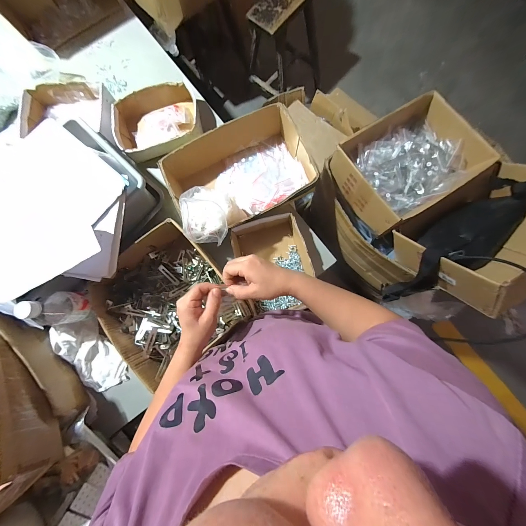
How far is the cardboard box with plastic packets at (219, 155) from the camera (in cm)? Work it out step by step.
Edges: (173, 203), (301, 141)
True size: about 37.3 cm
Size in pixels = sqrt((301 - 173)^2 + (203 - 141)^2) = 142 px
Focal length: about 230 px
Depth = focal length * true size / size in pixels = 230 * 37.3 / 142 = 60.4 cm
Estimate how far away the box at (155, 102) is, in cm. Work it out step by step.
Edges: (114, 136), (197, 106)
True size: about 25.7 cm
Size in pixels = sqrt((197 - 114)^2 + (136 - 106)^2) = 88 px
Depth = focal length * true size / size in pixels = 230 * 25.7 / 88 = 67.2 cm
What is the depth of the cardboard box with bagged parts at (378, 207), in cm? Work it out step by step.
Edges: (347, 203), (468, 122)
True size: about 36.5 cm
Size in pixels = sqrt((468 - 347)^2 + (203 - 122)^2) = 146 px
Depth = focal length * true size / size in pixels = 230 * 36.5 / 146 = 57.5 cm
